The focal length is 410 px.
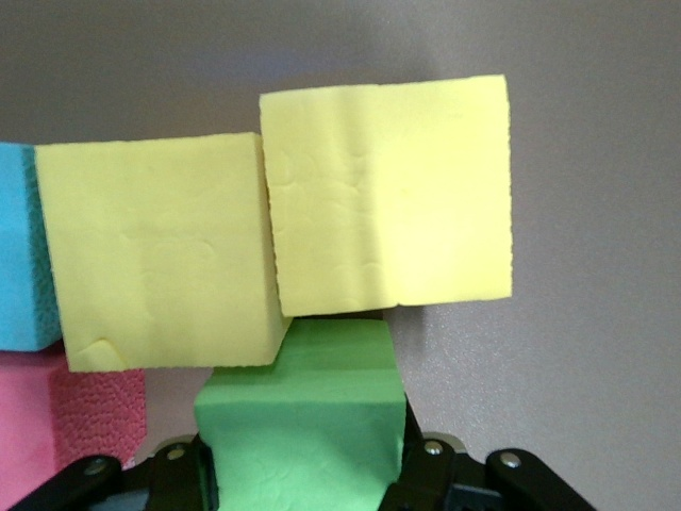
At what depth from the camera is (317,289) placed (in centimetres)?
11.1

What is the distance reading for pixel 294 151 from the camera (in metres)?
0.106

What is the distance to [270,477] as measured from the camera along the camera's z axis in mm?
114

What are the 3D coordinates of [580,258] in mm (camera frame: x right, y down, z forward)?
(97, 0, 168)

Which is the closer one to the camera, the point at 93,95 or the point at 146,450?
the point at 93,95

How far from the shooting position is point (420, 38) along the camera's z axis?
15.5 cm

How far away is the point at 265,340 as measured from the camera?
0.114 metres

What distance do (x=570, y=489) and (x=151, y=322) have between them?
11.4 cm

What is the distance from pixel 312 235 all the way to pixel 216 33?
102mm

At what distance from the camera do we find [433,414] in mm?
181

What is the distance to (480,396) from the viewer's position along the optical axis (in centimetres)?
17.9

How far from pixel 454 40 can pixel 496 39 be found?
0.016 meters

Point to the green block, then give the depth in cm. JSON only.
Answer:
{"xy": [303, 415], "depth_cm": 11.0}

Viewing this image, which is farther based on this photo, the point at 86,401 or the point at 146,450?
the point at 146,450

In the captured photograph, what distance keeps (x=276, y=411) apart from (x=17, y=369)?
0.246ft

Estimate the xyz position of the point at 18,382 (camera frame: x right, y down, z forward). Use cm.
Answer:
(-9.1, 3.5, 11.5)

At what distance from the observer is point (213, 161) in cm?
10.7

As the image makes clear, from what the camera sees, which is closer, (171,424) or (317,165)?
(317,165)
